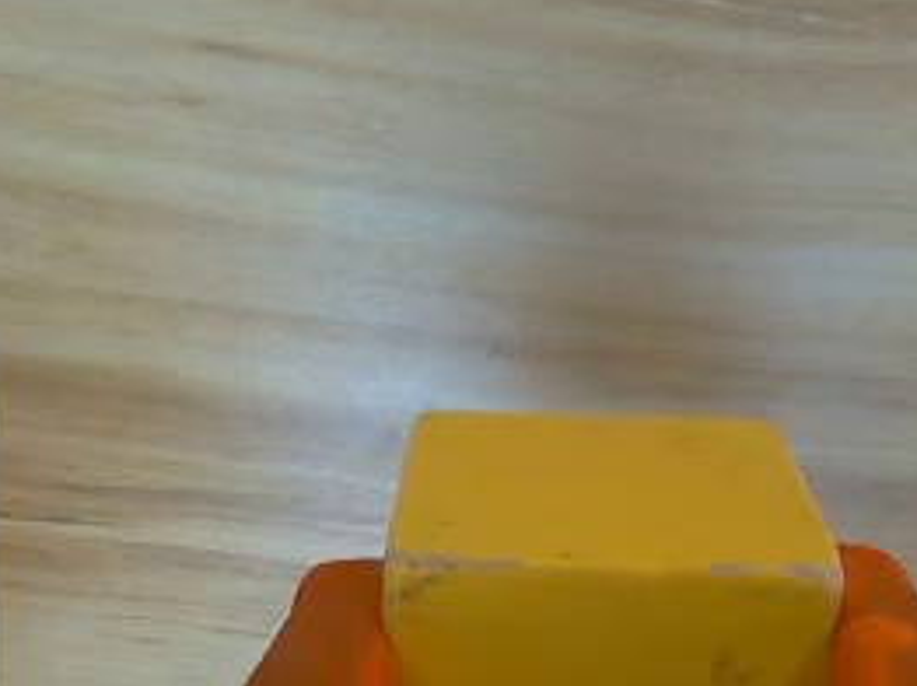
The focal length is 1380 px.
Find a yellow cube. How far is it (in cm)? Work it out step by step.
Pixel: (607, 582)
Endpoints: (399, 664), (826, 671)
Size in pixels = sqrt((826 - 399)^2 + (671 - 664)^2) = 427 px
True size ≈ 4.0 cm
Distance from the camera = focal length * true size / size in pixels = 1380 * 4.0 / 427 = 12.9 cm
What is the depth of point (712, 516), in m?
0.133
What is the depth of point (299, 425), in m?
0.246
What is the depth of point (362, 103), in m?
0.229
